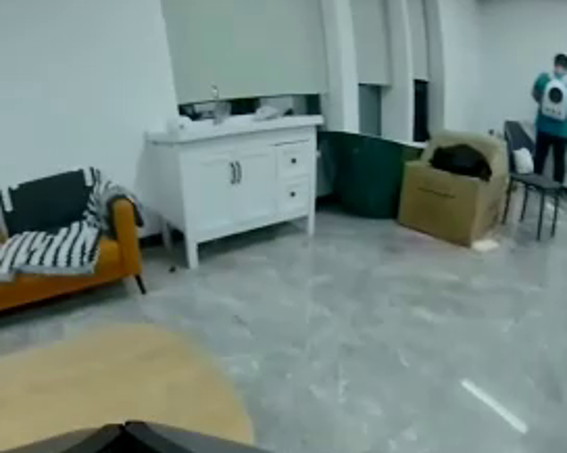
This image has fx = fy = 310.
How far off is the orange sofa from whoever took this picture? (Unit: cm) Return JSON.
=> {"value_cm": 103}
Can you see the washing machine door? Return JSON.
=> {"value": false}
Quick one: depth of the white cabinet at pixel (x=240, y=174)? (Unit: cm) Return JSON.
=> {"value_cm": 193}
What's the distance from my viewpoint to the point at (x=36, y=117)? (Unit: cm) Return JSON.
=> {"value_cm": 145}
